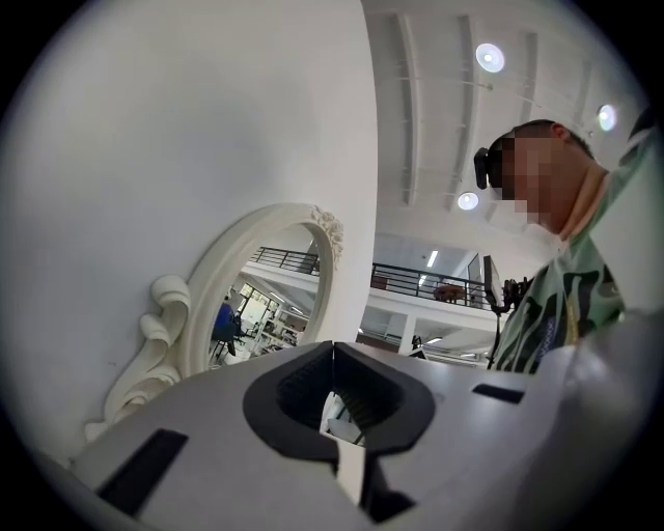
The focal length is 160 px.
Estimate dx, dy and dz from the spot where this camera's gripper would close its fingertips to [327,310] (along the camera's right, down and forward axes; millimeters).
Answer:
(-27, 141, 549)

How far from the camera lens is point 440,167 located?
3.753 m

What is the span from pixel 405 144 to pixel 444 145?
1.164 m

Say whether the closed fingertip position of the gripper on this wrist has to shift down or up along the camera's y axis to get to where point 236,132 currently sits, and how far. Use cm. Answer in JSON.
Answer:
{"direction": "up", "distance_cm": 30.1}

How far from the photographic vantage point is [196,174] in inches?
6.99

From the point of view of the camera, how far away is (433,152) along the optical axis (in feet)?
11.599

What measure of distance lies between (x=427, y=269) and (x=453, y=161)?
4.253m

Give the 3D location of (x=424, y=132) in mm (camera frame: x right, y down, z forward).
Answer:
(2628, -3779, 3208)

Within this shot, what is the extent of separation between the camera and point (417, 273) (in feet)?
17.450

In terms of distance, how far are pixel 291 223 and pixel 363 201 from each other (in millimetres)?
886

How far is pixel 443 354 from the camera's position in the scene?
481.8 centimetres

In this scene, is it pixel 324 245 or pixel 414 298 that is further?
pixel 414 298

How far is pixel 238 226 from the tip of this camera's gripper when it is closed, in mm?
260

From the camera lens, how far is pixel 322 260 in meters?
0.629

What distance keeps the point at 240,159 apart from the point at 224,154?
3.4 centimetres

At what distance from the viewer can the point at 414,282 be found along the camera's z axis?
5.173 metres

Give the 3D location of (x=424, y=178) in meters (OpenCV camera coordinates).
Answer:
(3.024, -2.829, 4.250)

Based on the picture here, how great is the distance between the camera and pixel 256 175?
0.926 feet

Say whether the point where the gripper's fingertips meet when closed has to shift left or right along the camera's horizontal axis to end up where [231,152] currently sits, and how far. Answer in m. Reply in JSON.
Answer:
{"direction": "left", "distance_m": 0.189}

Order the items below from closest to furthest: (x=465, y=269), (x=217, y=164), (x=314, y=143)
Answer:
(x=217, y=164), (x=314, y=143), (x=465, y=269)

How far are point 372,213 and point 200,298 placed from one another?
1.543 m

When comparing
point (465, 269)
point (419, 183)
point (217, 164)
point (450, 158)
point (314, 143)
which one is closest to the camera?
point (217, 164)

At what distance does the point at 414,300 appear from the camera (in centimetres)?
371.5

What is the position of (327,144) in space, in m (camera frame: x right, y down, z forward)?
(-0.016, -0.452, 0.496)

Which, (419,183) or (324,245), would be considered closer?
(324,245)

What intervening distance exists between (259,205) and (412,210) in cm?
612.9

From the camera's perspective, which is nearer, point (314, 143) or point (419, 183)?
point (314, 143)
